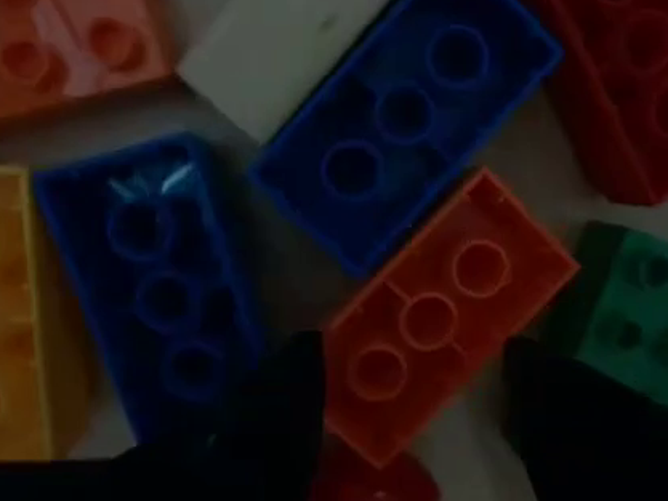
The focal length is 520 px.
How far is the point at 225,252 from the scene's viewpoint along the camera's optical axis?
109 millimetres

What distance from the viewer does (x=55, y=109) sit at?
0.372 ft

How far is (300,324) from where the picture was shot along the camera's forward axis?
13.4cm

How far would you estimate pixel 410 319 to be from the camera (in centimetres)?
10.3

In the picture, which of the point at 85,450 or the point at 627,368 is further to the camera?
the point at 85,450

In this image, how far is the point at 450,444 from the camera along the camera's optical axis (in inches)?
5.62

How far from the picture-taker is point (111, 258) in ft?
0.370

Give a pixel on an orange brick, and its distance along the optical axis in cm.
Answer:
(447, 312), 10.3 cm

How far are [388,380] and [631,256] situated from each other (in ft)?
0.204

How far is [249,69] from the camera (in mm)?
101

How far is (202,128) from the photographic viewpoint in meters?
0.126

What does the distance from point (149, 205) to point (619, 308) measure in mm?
105

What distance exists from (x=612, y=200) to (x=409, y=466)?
8.4 centimetres

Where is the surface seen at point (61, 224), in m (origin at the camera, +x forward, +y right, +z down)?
(0.109, -0.055, -0.005)

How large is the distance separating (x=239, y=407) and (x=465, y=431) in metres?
0.091

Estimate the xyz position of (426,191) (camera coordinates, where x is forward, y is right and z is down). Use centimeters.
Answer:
(10.2, 1.8, -1.2)

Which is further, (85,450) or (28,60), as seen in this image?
(85,450)
